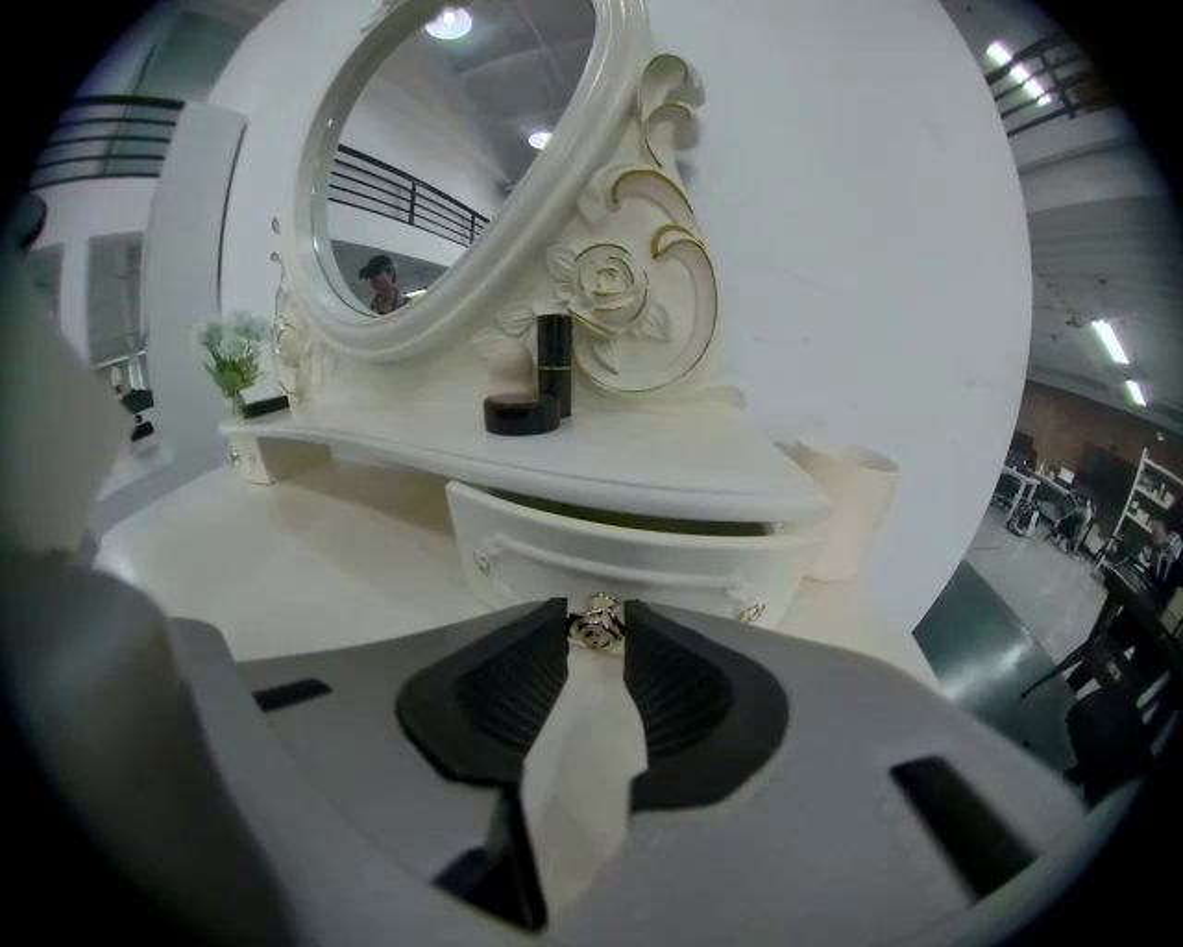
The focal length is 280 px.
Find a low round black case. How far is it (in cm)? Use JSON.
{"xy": [520, 417], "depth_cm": 16.4}
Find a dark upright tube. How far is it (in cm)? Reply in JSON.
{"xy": [551, 365], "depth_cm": 19.4}
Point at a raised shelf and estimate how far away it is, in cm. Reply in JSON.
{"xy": [557, 457], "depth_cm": 13.6}
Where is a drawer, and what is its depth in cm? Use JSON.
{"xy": [610, 542], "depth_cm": 11.1}
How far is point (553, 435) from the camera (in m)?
0.170
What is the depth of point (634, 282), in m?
0.185
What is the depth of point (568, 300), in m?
0.204
